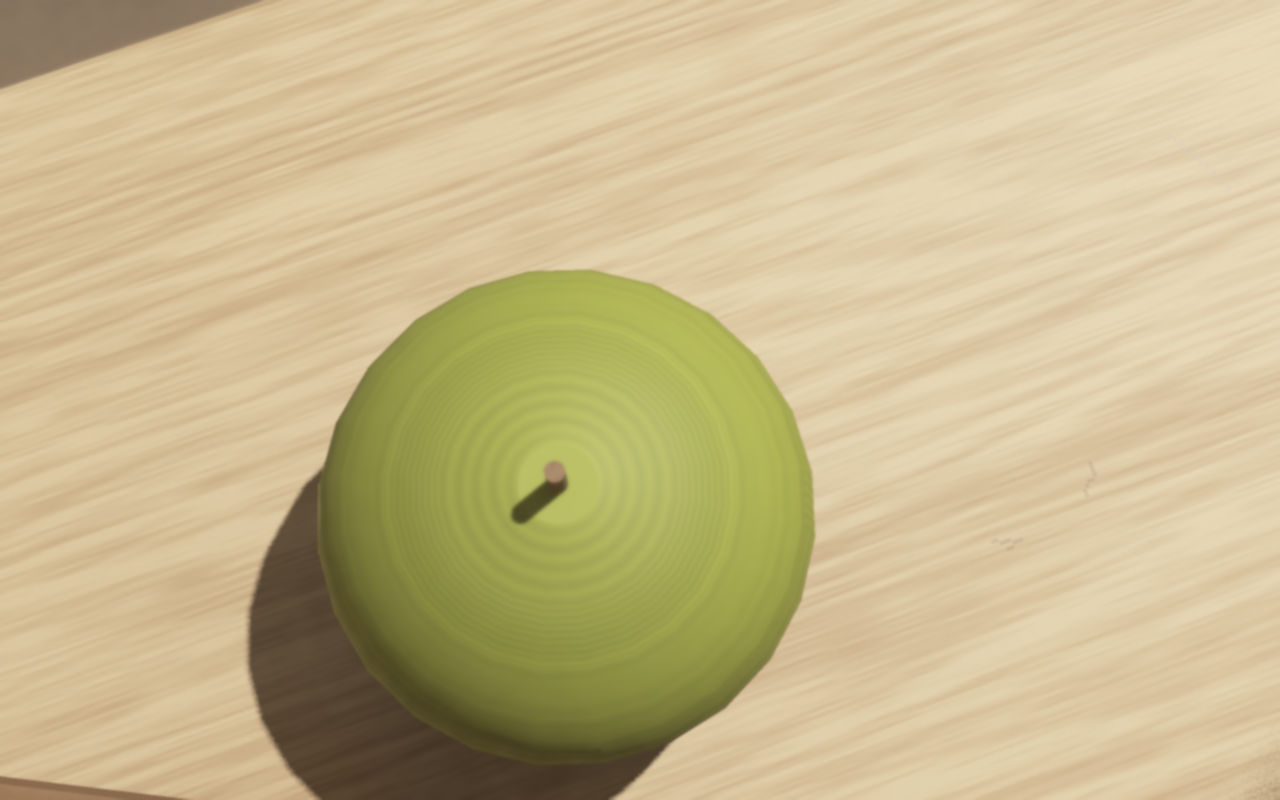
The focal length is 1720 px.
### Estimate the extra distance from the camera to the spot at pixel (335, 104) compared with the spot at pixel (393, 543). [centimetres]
approx. 7.0 centimeters

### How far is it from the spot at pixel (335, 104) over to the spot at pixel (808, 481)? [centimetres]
approx. 10.6 centimeters

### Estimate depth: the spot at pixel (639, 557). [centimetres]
approx. 20.6 centimeters

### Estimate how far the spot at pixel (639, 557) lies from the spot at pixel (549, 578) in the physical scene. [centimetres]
approx. 1.1 centimeters

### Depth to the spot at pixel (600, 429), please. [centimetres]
approx. 20.8 centimeters

